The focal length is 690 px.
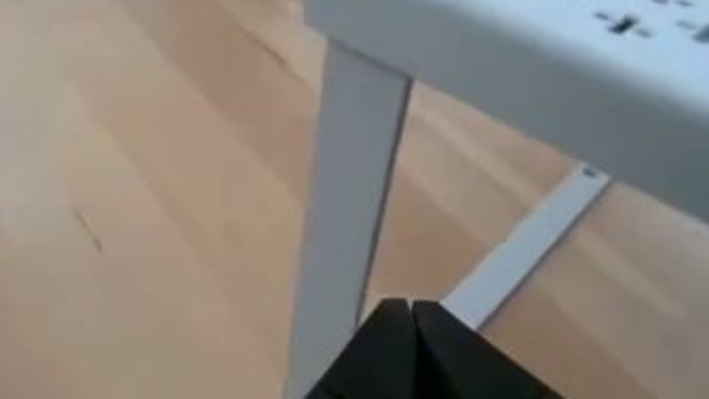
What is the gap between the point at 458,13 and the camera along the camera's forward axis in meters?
0.094

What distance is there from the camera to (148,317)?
8.35 inches

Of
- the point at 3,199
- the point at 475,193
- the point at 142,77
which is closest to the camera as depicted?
the point at 3,199

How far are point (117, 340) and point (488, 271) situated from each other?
0.421 ft

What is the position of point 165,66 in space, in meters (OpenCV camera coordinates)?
(-0.090, -0.063, 0.325)

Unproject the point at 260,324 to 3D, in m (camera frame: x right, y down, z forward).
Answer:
(-0.030, 0.039, 0.216)

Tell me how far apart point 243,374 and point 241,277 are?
0.128 ft

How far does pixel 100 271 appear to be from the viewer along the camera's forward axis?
0.734 ft

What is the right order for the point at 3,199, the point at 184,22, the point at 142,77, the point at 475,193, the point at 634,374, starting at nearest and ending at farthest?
the point at 634,374 < the point at 3,199 < the point at 475,193 < the point at 142,77 < the point at 184,22

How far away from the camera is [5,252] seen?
0.224 metres

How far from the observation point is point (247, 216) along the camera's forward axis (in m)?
0.253

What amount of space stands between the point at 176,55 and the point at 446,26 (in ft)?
0.860

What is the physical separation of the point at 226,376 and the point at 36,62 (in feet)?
0.640

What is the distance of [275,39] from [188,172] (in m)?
0.120

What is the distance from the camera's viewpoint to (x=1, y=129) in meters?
0.272

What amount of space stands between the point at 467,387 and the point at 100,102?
26.0 cm

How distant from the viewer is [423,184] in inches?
11.09

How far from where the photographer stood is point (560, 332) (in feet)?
0.755

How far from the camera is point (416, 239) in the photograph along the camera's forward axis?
0.256 metres

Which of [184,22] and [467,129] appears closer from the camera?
[467,129]

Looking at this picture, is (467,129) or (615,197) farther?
(467,129)

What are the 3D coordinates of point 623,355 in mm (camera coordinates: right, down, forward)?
(89, 52, 227)

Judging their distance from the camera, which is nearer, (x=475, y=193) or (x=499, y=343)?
(x=499, y=343)
